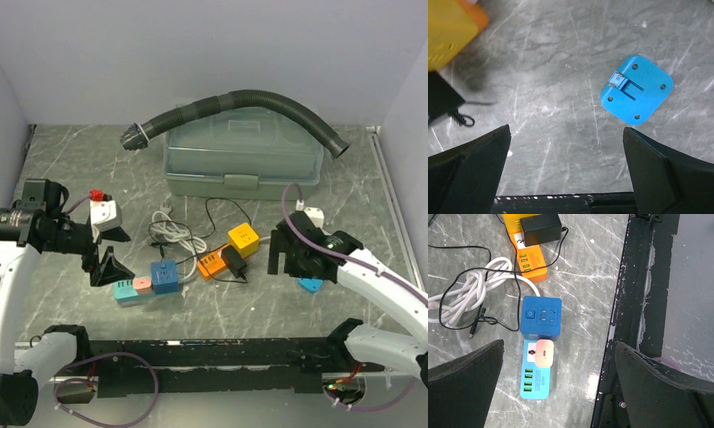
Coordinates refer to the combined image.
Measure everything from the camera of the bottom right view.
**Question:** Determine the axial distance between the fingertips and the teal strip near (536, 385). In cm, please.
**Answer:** 4.2

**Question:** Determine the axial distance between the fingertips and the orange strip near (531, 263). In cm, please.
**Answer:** 23.5

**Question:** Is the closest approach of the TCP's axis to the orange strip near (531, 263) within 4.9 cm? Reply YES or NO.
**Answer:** NO

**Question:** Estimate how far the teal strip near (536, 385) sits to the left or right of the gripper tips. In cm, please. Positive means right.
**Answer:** -4.5

